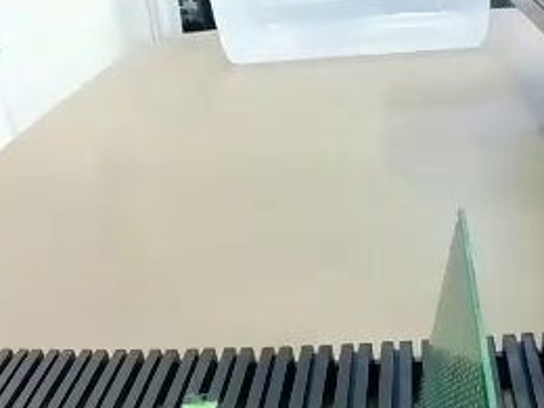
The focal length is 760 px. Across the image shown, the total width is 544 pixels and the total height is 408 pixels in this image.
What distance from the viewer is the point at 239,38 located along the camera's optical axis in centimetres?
81.3

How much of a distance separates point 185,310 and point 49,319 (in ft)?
0.236

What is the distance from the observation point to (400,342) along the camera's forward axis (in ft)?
0.951

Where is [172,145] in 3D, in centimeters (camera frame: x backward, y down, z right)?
(-60.3, -4.6, -8.0)

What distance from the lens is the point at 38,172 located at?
586mm

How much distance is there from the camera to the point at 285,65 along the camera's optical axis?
79.4 cm

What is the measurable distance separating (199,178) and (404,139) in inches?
5.94

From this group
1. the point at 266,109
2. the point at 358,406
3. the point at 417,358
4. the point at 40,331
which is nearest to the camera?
the point at 358,406

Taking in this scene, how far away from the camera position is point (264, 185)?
0.497 metres

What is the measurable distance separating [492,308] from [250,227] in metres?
0.161

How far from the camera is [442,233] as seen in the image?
399mm

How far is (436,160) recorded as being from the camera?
0.495m

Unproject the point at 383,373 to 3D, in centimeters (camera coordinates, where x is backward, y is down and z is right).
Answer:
(-27.1, 6.2, 4.0)

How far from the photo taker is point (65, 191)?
0.538m

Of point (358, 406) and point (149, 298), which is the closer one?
point (358, 406)

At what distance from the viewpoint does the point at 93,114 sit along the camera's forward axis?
73.2cm

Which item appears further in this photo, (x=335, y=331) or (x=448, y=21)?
(x=448, y=21)

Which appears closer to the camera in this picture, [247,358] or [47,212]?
[247,358]

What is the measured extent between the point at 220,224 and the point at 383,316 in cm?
14.6

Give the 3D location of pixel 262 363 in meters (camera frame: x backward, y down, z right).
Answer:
(-0.291, 0.062, -0.005)

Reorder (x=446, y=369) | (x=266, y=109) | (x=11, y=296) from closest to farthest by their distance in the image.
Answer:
1. (x=446, y=369)
2. (x=11, y=296)
3. (x=266, y=109)

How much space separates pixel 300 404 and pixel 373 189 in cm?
22.3

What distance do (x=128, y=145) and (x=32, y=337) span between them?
0.943ft
